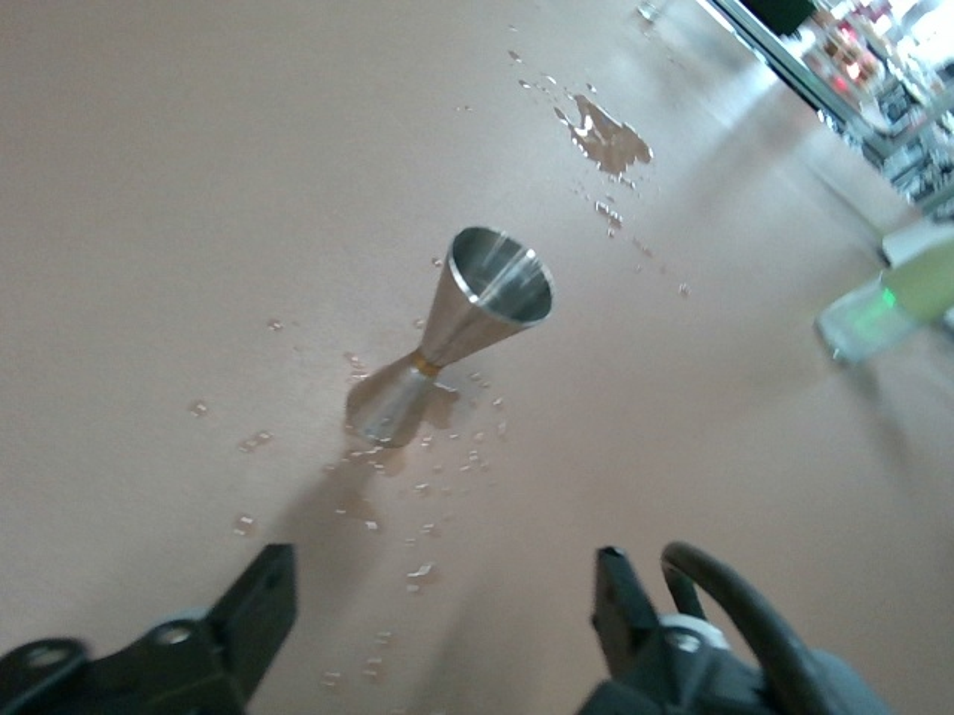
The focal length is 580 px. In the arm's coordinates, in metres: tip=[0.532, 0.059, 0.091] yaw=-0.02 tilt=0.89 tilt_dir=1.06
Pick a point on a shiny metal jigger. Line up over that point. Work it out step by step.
Shiny metal jigger: at (455, 338)
Spot straight below the gripper: (338, 648)
Gap right in the image ≈ 0.006 m
Gap up in the image ≈ 0.102 m
Image right, in the arm's axes = (cos(yaw), sin(yaw)) = (cos(-0.02), sin(-0.02)) = (1.000, -0.020)
Image up, in the arm's axes = (-sin(yaw), cos(yaw)) = (0.020, 1.000)
Move = gap right × image right + gap up × image up = 0.006 × (1.000, -0.020) + 0.102 × (0.020, 1.000) = (0.008, 0.102) m
Target = tip + move = (0.532, 0.059) + (0.008, 0.102) = (0.540, 0.161) m
Length of the move = √(0.008² + 0.102²) = 0.102 m
Lined up before the move (within 0.02 m)? 0.102 ≥ 0.02, so no
